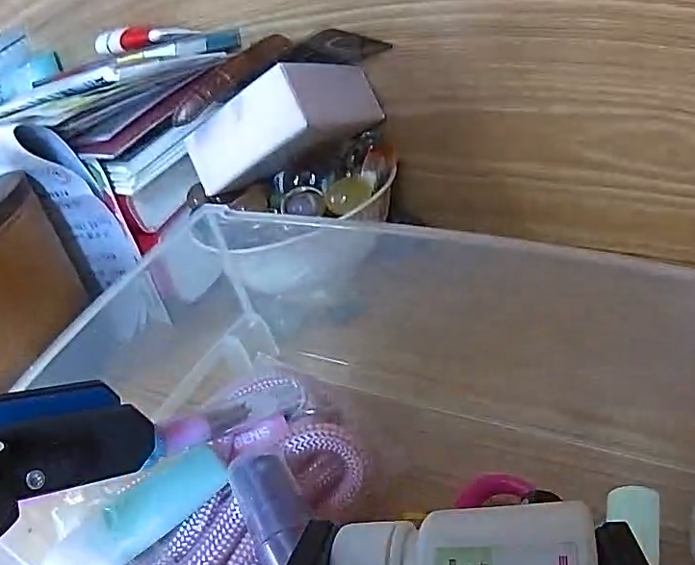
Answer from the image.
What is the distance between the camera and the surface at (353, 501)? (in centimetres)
Its depth is about 19.0 centimetres.
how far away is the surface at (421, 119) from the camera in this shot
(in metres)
That's 0.303 metres.
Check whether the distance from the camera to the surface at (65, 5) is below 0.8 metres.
yes
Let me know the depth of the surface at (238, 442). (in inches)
Close to 7.3 inches.
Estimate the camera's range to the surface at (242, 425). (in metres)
About 0.191 metres from the camera.
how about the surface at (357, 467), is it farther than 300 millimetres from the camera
no
